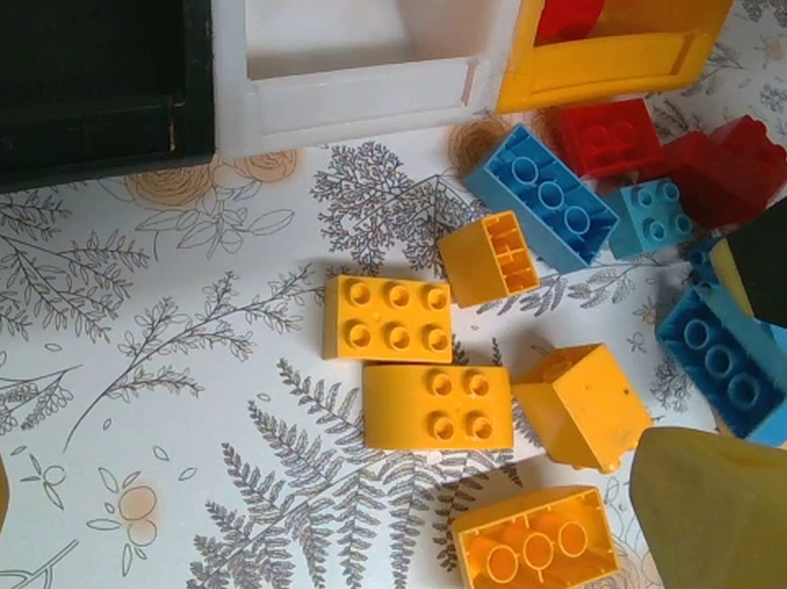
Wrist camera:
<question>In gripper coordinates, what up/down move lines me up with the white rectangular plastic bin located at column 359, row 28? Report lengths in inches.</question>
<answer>1.0 in up</answer>
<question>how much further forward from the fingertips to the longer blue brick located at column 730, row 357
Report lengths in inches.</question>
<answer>5.8 in</answer>
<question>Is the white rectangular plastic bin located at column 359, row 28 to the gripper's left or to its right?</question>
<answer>right</answer>
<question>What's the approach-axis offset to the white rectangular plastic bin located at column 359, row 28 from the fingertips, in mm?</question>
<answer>238 mm</answer>
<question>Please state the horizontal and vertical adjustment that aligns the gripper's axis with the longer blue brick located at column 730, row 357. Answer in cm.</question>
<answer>17.7 cm right, then 9.5 cm down</answer>
